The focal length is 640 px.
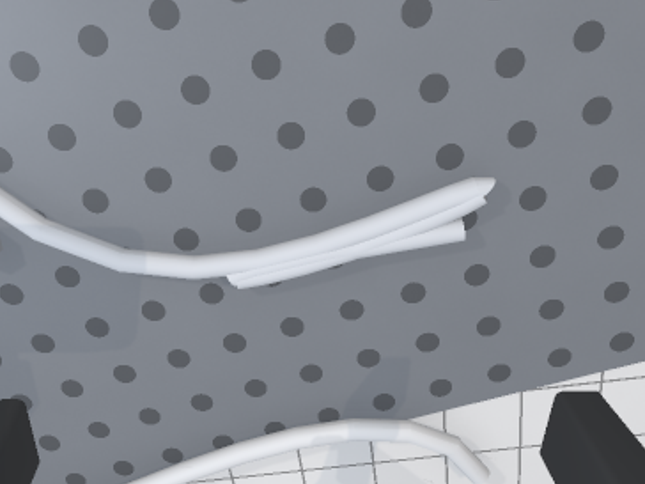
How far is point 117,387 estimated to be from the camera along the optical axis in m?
0.18

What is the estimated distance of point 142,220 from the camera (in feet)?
0.52

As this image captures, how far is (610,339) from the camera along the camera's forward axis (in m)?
0.18

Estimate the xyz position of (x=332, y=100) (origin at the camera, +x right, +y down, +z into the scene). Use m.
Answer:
(0.002, -0.032, 0.148)

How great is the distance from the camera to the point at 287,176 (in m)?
0.16

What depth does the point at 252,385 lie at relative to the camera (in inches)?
7.25

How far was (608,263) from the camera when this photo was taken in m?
0.17

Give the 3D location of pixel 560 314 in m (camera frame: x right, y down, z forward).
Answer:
(0.064, 0.020, 0.177)

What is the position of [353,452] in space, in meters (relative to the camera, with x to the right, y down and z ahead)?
(0.009, 0.066, 0.199)

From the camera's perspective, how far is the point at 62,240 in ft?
0.51

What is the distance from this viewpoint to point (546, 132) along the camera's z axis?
0.505ft

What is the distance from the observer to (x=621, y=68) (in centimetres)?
14.8
